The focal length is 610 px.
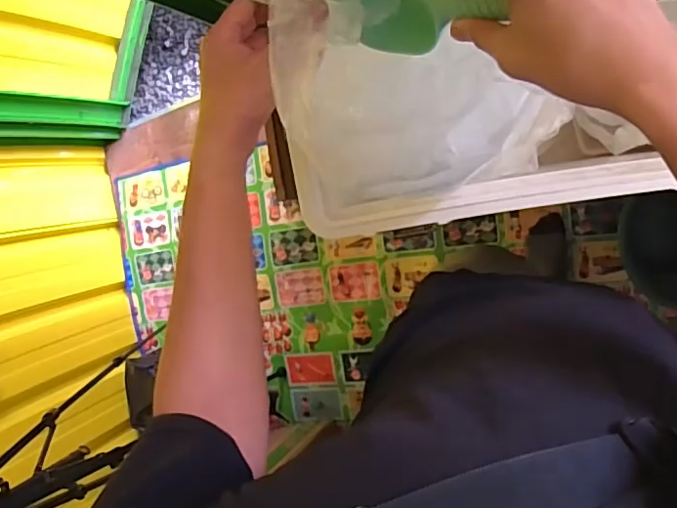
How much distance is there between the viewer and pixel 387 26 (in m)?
0.431

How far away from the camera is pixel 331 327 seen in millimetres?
1447

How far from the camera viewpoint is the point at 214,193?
0.428 meters

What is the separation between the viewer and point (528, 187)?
0.527m

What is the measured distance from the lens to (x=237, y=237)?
17.18 inches

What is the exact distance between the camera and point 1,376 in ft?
3.736

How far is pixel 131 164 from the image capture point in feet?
5.383

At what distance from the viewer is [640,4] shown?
0.806ft
